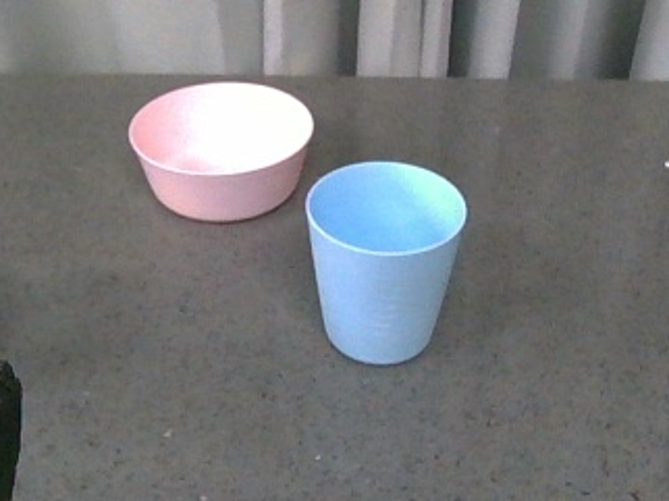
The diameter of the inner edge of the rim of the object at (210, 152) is 11.2 cm.
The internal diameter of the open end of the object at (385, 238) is 7.2 cm.
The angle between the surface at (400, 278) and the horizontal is 81 deg.
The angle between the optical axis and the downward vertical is 53 deg.
